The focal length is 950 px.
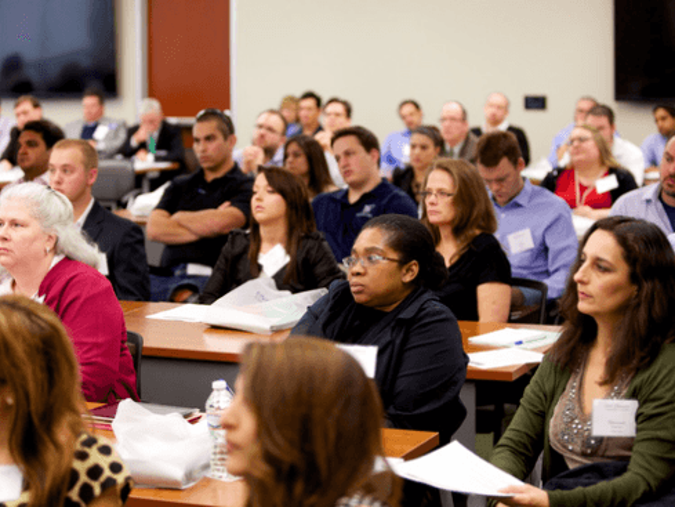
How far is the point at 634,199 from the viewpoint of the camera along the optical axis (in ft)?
18.5

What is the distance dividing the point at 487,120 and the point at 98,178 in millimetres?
4576

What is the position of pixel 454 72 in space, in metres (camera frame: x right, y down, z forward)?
(1.47, -2.27, 11.90)

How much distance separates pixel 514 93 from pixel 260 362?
1068 centimetres

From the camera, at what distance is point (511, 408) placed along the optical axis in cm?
422

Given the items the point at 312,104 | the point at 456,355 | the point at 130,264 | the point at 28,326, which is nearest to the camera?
the point at 28,326

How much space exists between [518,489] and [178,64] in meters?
12.1

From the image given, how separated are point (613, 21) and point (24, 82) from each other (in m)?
8.62

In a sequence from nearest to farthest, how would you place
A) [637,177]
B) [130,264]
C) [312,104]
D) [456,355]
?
[456,355] < [130,264] < [637,177] < [312,104]

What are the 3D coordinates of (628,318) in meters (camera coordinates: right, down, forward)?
(0.75, 0.17, 2.44)

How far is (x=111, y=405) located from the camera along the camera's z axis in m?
2.78

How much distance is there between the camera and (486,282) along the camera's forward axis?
4.26 meters

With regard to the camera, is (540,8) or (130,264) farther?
(540,8)

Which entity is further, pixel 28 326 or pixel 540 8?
pixel 540 8

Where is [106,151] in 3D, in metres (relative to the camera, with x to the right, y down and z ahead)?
(-2.97, -1.32, 12.16)

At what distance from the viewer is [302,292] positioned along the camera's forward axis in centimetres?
436

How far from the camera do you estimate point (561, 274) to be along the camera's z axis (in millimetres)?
5383

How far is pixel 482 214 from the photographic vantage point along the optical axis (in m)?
4.43

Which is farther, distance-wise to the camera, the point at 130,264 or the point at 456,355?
the point at 130,264

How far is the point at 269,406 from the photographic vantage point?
1344mm

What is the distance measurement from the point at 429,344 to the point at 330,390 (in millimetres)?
1537

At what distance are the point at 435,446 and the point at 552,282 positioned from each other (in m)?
2.92

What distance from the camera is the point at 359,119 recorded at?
12.6 m
